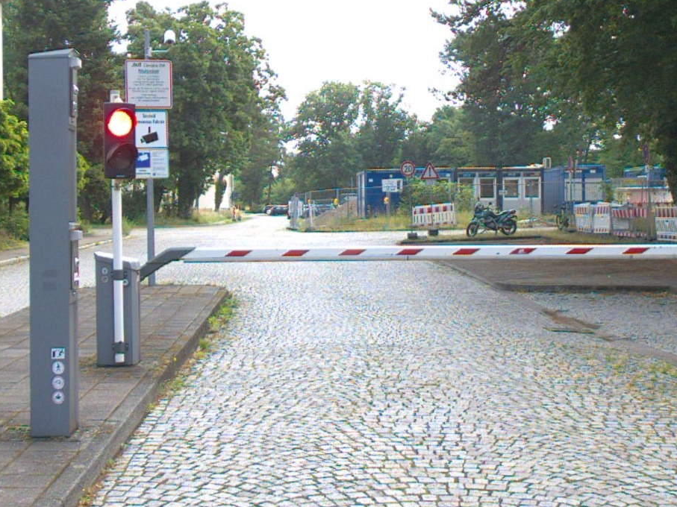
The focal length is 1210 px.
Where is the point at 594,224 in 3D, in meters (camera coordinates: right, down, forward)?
(9.42, -1.04, 44.57)

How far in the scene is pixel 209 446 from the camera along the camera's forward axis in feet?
24.3

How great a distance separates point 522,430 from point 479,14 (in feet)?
161

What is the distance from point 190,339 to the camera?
1221cm

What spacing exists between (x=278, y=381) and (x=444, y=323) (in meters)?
5.79

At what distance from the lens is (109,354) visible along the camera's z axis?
1015 centimetres

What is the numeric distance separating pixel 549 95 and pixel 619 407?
3715cm

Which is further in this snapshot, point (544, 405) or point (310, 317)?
point (310, 317)

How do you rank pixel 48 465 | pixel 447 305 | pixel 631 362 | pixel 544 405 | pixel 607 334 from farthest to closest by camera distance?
pixel 447 305 > pixel 607 334 > pixel 631 362 > pixel 544 405 > pixel 48 465

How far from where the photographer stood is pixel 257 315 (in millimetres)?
16177

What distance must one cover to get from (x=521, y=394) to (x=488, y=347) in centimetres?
328

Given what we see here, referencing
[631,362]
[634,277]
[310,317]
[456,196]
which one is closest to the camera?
[631,362]

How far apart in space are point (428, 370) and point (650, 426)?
2.87 metres

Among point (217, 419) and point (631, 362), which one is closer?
point (217, 419)

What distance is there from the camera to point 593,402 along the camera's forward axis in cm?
907

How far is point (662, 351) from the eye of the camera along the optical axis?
12.7 m

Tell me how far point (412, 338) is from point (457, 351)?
3.97ft

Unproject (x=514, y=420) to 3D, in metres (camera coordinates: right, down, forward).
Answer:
(1.20, 1.09, 8.30)

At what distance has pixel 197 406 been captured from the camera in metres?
8.95

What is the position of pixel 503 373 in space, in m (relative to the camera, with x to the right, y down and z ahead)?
(1.45, 1.00, 10.71)

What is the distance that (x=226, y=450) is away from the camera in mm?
7359

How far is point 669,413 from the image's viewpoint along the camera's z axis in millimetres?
8621

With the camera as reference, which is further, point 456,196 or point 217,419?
point 456,196
